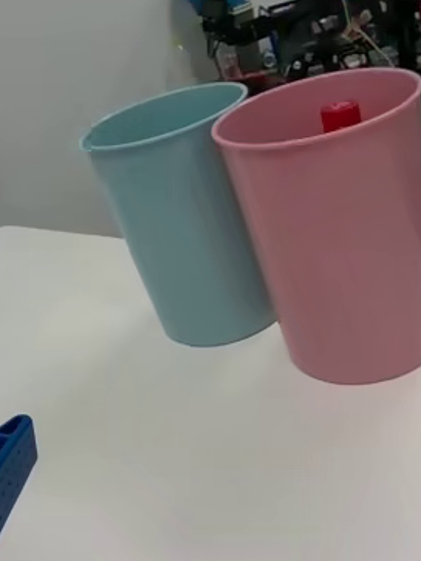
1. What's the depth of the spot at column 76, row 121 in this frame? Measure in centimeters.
I'd estimate 183.2 centimeters.
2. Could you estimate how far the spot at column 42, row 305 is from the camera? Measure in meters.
It's roughly 0.807 meters from the lens.
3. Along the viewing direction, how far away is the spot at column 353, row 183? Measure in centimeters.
Roughly 40.8 centimeters.
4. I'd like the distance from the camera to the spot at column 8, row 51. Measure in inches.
I'd say 64.6 inches.
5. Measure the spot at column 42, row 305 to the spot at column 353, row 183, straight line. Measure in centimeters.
Estimated: 51.6 centimeters.
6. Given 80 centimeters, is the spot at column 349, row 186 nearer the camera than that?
yes
